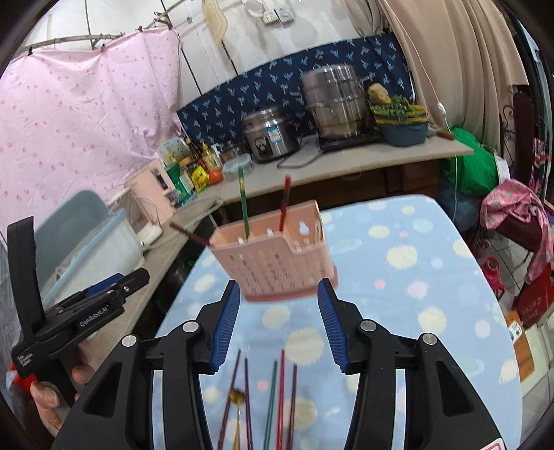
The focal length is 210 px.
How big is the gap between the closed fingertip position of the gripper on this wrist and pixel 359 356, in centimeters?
7.2

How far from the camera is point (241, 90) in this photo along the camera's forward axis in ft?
3.46

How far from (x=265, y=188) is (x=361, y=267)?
1.652 ft

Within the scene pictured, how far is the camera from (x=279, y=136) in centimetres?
95.1

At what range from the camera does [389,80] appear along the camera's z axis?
81.4 centimetres

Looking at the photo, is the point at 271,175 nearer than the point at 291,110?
Yes

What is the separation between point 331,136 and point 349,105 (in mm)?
168

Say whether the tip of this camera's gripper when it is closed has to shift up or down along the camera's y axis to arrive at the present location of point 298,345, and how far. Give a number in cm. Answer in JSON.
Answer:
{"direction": "down", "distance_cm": 13.9}

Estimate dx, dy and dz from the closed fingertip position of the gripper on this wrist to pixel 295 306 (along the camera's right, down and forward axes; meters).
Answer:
(0.029, 0.094, 0.235)

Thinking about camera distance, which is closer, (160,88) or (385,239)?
(385,239)

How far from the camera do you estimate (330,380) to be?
237 millimetres

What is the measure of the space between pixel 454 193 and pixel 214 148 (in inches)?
54.02

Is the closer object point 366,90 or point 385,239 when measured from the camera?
point 385,239

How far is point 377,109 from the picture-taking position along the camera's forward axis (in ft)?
2.21

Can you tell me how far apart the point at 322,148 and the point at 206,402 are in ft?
3.08

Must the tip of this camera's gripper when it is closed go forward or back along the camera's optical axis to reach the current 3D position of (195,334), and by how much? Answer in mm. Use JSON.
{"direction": "back", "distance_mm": 58}

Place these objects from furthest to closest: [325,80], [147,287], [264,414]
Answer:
1. [325,80]
2. [147,287]
3. [264,414]

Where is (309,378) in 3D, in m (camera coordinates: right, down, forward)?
(0.044, 0.206, 0.250)

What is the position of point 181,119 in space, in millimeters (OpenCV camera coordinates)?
(-656, -764, 1204)

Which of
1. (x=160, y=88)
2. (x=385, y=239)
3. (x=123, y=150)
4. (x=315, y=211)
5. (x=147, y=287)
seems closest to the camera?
(x=315, y=211)

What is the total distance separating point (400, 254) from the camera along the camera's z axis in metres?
0.36

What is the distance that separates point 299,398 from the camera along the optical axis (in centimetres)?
22.9

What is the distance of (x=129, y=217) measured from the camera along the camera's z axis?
29.35 inches

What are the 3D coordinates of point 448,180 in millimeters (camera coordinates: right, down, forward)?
(784, -242, 736)

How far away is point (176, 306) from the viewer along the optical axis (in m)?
0.48

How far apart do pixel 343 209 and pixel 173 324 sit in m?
0.51

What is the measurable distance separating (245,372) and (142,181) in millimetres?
784
